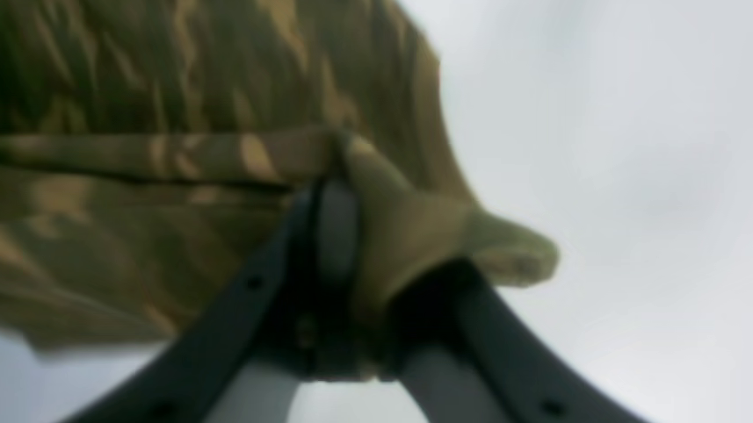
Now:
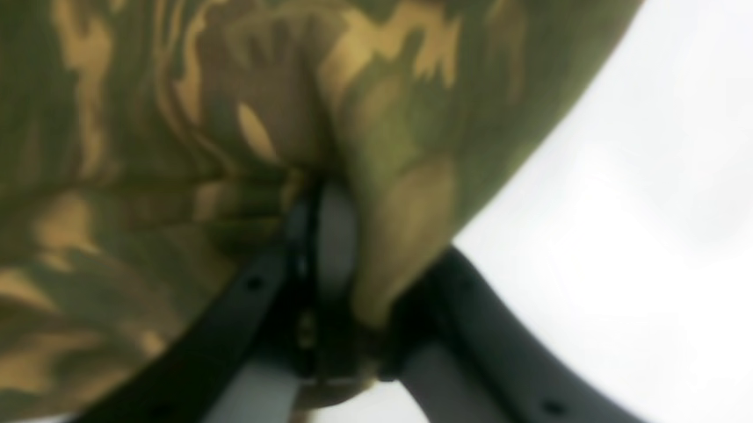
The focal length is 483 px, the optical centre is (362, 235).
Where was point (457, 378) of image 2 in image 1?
on the gripper
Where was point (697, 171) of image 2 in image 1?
out of view
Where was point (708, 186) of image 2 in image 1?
out of view
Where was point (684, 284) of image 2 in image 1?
out of view
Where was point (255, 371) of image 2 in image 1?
on the gripper
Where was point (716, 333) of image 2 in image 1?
out of view
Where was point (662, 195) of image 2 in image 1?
out of view
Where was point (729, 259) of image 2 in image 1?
out of view
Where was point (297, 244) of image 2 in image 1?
on the gripper
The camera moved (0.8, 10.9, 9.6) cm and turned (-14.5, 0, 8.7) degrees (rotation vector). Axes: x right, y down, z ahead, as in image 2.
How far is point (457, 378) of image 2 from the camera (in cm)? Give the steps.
Same point in image 1: it moves with the camera, so can't triangulate
Depth ≈ 7.3 cm
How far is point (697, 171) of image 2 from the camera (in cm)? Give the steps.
Same point in image 1: out of view, so can't triangulate
Depth ≈ 16.9 cm
